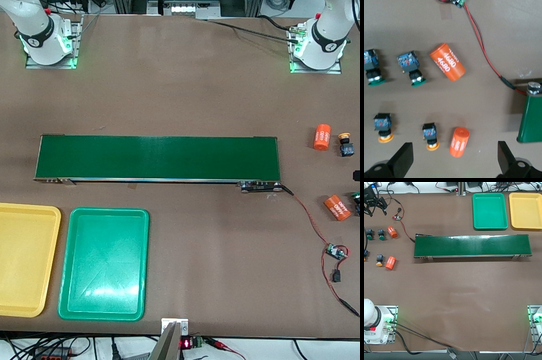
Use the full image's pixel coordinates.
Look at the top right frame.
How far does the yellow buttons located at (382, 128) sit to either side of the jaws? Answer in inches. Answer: 8.3 inches left, more or less.
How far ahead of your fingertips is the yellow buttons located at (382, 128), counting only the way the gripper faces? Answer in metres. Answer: 0.216 metres more.
